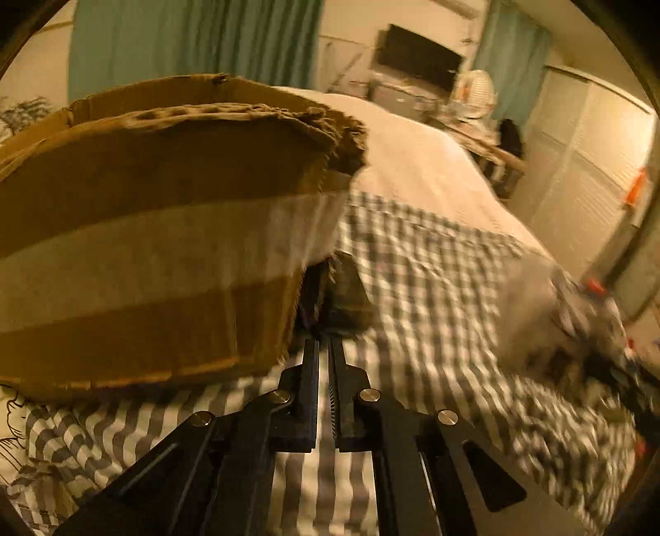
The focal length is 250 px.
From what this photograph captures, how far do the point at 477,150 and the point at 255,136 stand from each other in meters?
2.326

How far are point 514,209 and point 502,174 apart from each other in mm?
480

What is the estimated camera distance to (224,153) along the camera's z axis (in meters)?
0.065

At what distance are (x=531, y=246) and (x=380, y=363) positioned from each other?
1.317 feet

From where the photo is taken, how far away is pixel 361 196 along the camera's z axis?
28.9cm

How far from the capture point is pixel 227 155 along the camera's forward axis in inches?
2.59

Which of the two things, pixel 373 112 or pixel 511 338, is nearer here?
pixel 511 338

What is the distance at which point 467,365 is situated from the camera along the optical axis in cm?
19.1

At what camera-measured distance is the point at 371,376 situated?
0.546 feet

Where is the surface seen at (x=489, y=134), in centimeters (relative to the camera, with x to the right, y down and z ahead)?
(164.5, -144.4, 176.5)

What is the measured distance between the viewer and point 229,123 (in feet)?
0.192

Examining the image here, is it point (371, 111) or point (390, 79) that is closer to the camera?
point (371, 111)

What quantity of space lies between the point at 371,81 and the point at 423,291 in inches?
86.70

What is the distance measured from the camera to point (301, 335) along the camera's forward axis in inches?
6.96

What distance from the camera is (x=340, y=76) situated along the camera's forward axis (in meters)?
1.675

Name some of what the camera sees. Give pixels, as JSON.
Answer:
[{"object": "brown cardboard box", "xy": [156, 230]}]

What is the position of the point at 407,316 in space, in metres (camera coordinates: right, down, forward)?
(0.074, 0.030, 0.208)

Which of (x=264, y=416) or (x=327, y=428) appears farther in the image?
(x=327, y=428)
